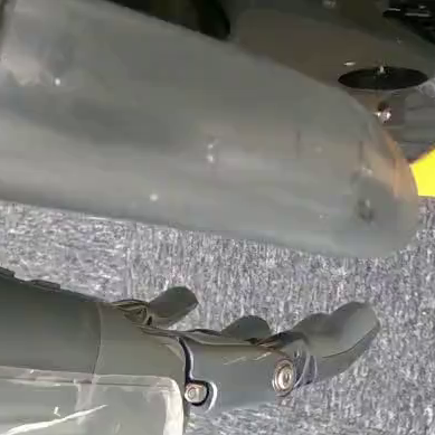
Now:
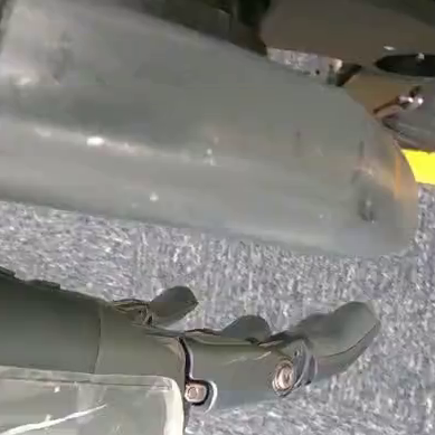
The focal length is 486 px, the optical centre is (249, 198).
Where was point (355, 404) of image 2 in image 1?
[356, 421]
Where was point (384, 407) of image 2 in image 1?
[385, 421]
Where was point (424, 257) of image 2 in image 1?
[409, 267]
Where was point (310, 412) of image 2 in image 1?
[312, 433]
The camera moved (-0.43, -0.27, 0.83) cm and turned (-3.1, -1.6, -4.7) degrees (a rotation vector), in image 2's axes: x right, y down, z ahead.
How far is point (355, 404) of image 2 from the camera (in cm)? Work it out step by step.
Match in image 1: (356, 421)
Lens distortion: small
With the camera's turn undone = (356, 421) rotated by (3.1, 1.6, 4.7) degrees = (350, 399)
Parallax in x = 350 - 355 = -5 px, too small to triangulate
Depth ~ 65.0 cm
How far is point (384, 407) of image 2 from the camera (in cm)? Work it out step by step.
Match in image 1: (385, 421)
Lens distortion: small
With the camera's turn undone = (385, 421) rotated by (3.1, 1.6, 4.7) degrees = (379, 402)
Parallax in x = 379 - 384 = -5 px, too small to triangulate
Depth ~ 63.3 cm
